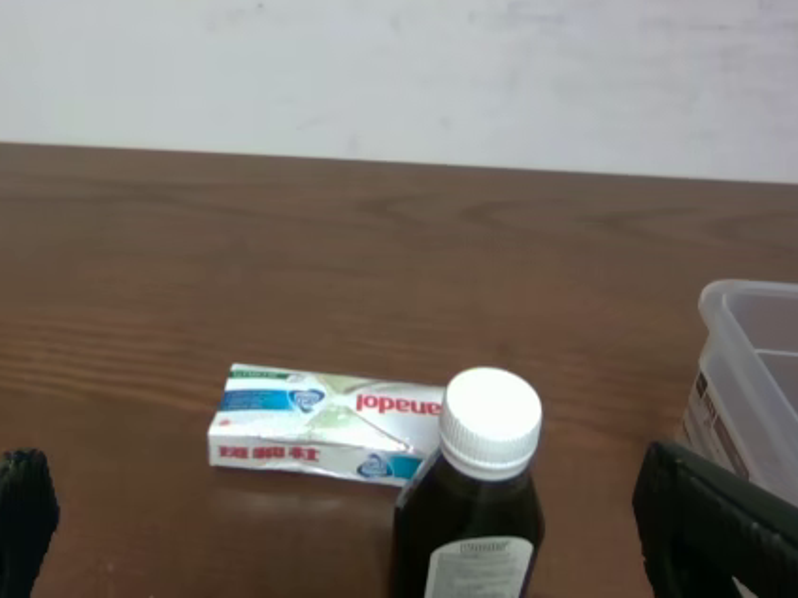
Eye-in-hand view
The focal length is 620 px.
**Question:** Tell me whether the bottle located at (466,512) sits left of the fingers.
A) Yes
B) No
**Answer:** B

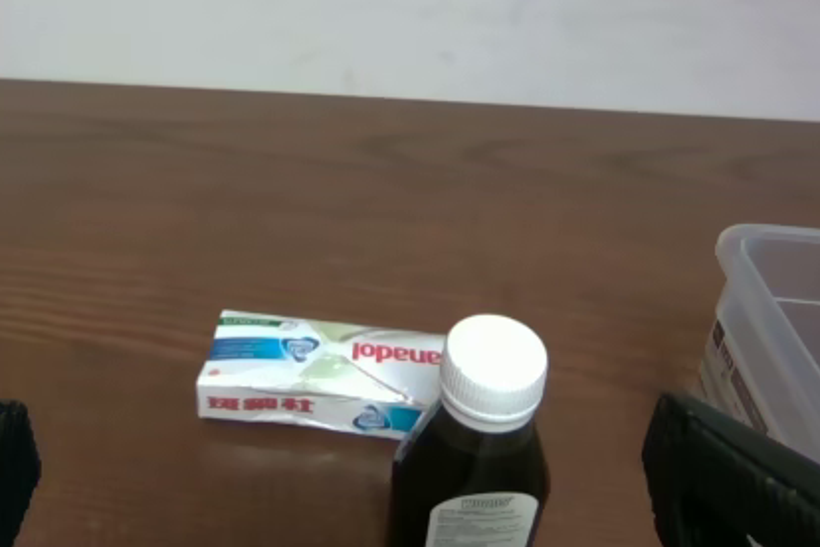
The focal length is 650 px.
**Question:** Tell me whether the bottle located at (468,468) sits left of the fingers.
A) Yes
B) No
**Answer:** B

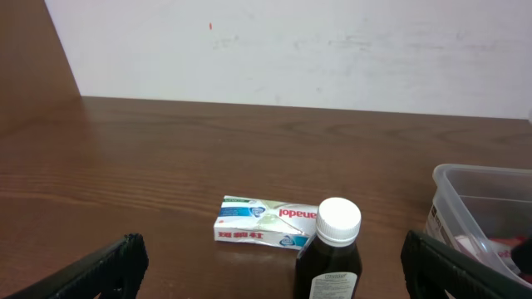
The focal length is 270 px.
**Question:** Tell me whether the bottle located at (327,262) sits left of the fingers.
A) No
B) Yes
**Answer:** A

